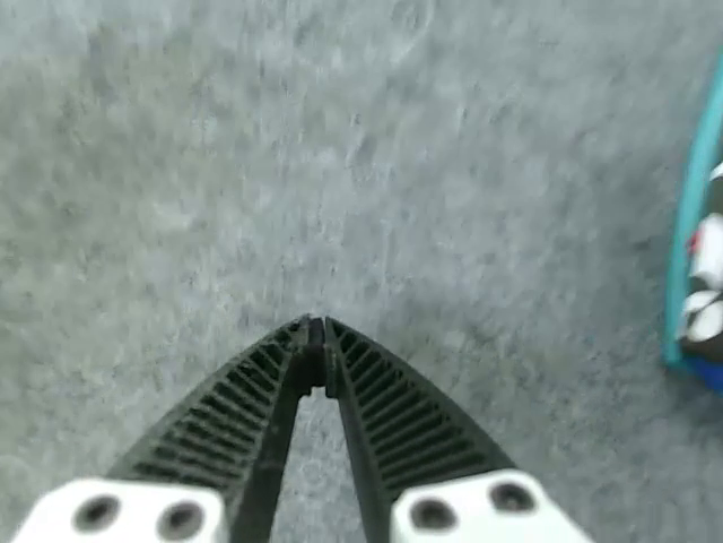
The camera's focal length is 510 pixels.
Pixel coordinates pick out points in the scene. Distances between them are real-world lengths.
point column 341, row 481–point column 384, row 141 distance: 4.8 inches.
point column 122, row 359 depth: 6.7 inches.
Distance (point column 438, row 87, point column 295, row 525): 6.5 inches.
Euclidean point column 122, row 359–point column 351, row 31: 5.9 inches.
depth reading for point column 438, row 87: 8.0 inches.
